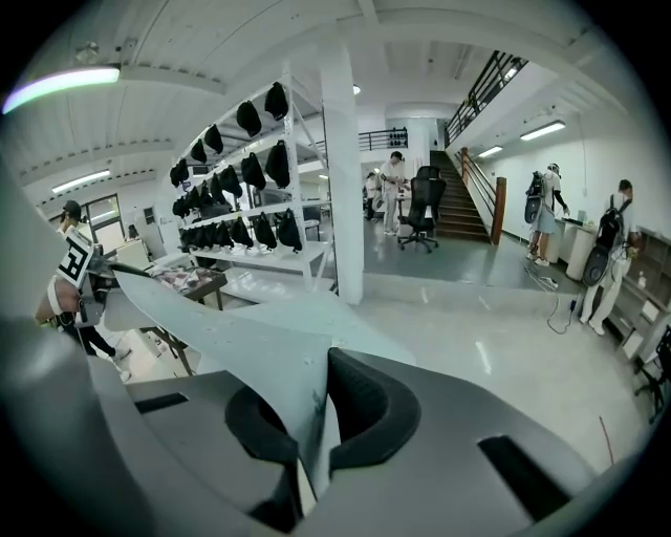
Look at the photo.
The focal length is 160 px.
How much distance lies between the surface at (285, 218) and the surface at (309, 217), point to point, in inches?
63.6
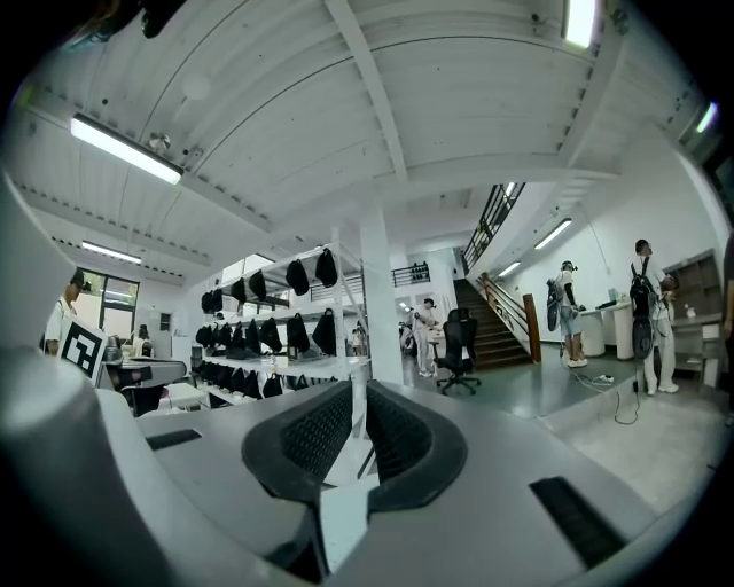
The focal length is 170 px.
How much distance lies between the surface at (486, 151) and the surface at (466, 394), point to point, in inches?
111.2
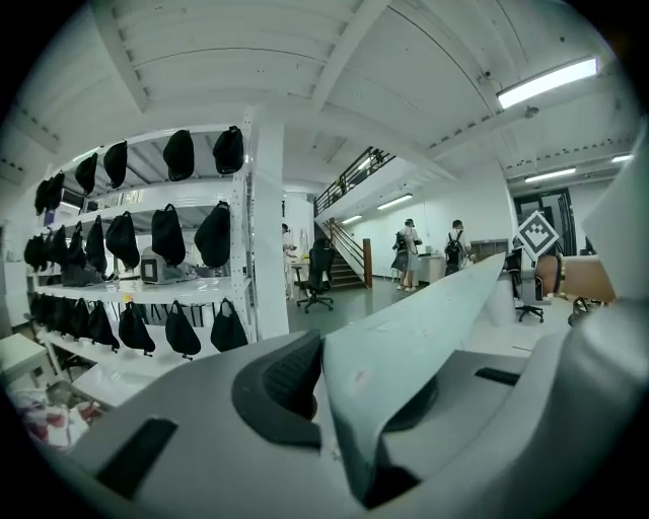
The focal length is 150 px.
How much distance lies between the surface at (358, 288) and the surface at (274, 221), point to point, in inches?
121.3
